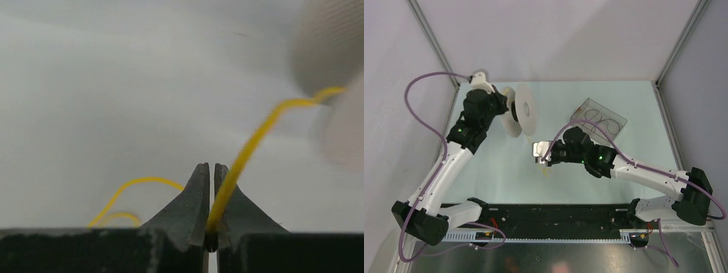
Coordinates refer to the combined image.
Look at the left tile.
the spot at (244, 80) camera range: 459 millimeters.
the spot at (285, 208) → the spot at (308, 201) length: 46 millimeters.
the spot at (308, 201) distance from viewpoint: 459 millimeters.
sensor-to-spot at (266, 196) distance: 432 millimeters.
the spot at (277, 170) z-depth: 449 millimeters.
the spot at (131, 131) camera depth: 377 millimeters.
farther target (the spot at (56, 51), the spot at (285, 208)): The spot at (285, 208).
